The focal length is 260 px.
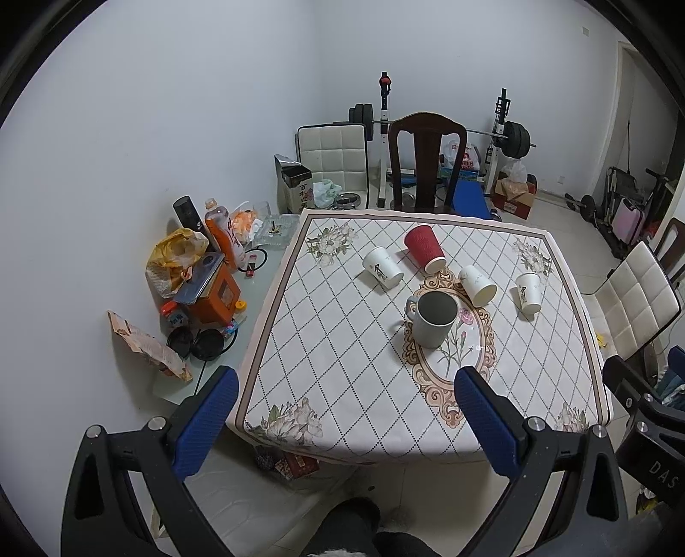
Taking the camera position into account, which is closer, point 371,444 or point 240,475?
point 371,444

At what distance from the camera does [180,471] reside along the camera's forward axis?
5.5cm

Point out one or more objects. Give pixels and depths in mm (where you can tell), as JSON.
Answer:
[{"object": "upright grey mug", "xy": [432, 319]}, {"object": "red cup", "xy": [423, 249], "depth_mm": 643}]

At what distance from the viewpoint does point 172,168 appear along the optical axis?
547mm

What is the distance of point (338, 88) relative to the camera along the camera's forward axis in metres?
1.799

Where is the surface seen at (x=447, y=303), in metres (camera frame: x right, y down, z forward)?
(0.206, 0.025, 0.501)

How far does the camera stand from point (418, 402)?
1.529 feet

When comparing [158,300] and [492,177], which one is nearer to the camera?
[158,300]

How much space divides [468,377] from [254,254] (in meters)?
0.775

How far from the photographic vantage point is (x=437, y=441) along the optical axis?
0.411 meters

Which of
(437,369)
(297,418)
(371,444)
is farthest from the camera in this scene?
(437,369)

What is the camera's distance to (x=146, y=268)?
513 millimetres

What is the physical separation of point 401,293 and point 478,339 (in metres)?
0.219

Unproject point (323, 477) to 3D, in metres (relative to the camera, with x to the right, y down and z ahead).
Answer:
(-0.064, 0.554, 0.638)

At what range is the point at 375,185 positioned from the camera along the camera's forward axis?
7.846ft

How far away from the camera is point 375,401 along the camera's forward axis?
0.477 metres

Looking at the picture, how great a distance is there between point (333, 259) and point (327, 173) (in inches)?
39.02

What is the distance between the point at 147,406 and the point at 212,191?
684mm
